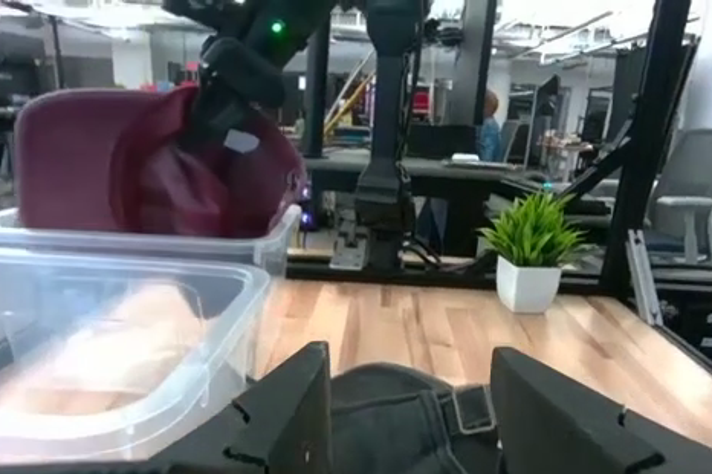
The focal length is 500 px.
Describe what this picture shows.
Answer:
A robot arm holds a maroon cap over clear plastic bins on a wooden table, with a black cap between the gripper's jaws in front and a potted plant near the back, in a busy workspace.
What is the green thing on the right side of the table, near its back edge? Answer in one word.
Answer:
Plant
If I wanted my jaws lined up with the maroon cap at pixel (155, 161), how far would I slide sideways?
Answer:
21.4 cm left
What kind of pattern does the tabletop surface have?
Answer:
Wood-grain planks
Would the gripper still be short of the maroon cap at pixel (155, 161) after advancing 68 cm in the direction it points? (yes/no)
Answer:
no
